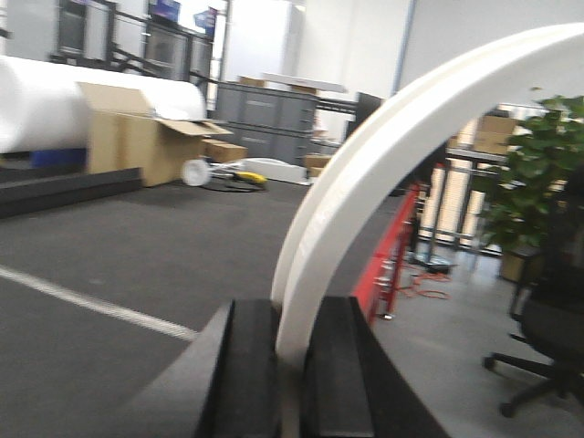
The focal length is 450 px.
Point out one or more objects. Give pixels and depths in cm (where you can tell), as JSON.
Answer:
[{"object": "potted plant", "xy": [529, 182]}, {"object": "dark grey table", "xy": [110, 247], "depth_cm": 102.1}, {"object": "PVC pipe", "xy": [383, 155], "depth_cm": 9.1}, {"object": "black office chair", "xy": [547, 329]}, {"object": "open cardboard box", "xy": [138, 137], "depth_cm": 156.1}, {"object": "big white roll", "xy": [55, 101]}]

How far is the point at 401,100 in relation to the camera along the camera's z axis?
0.111 meters

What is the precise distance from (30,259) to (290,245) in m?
0.928

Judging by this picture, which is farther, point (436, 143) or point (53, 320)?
point (53, 320)

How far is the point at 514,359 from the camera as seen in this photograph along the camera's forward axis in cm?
276.6

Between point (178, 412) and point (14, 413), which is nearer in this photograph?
point (178, 412)

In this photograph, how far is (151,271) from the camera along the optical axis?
93.2 centimetres

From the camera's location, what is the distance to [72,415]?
0.525 m

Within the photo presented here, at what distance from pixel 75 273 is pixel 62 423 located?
41.3cm

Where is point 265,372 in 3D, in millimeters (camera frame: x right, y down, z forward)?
(-3, 35, 92)

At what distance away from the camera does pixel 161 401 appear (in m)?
0.079

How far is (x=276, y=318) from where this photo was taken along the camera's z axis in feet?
0.354

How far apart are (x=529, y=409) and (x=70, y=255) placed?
2.545m

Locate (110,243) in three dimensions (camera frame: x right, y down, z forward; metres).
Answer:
(-0.393, 0.102, 1.045)

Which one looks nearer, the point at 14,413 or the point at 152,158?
the point at 14,413

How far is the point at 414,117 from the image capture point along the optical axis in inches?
3.70

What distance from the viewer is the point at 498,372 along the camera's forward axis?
2806 mm

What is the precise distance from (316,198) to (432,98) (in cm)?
4.6
